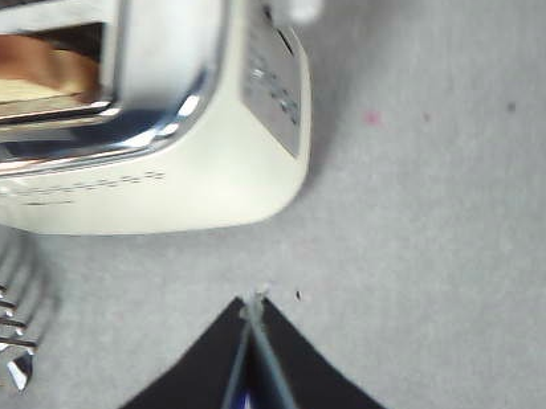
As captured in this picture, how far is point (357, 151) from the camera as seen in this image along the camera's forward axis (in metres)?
0.414

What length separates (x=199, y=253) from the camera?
0.437 meters

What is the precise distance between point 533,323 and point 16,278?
1.248 ft

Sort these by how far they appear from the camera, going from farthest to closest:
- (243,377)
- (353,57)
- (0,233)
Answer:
(0,233), (353,57), (243,377)

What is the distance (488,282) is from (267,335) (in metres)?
0.297

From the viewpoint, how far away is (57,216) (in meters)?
0.375

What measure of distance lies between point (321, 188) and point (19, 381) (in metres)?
0.274

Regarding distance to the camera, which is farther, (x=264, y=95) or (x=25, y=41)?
(x=264, y=95)

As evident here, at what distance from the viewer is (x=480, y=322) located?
370mm

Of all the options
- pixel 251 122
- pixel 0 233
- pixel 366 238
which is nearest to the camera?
pixel 251 122

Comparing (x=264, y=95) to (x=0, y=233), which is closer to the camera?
(x=264, y=95)

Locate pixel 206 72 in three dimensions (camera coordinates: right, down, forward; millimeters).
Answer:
(-29, -58, 259)

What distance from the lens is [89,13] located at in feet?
0.916

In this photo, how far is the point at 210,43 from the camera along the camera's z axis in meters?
0.261

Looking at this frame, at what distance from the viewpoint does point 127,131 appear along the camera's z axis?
0.261 m

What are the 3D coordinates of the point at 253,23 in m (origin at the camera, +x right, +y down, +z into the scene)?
(-0.010, -0.091, 0.296)

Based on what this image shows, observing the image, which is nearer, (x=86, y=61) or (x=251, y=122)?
(x=86, y=61)

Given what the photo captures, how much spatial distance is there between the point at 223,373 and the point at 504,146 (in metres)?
0.337

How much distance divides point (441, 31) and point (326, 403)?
1.229 feet

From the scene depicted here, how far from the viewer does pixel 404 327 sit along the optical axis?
383 millimetres

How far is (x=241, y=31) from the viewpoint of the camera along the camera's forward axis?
280mm

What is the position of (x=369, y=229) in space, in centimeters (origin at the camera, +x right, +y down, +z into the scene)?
(6.4, 1.7, 40.2)

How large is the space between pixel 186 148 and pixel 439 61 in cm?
21.8
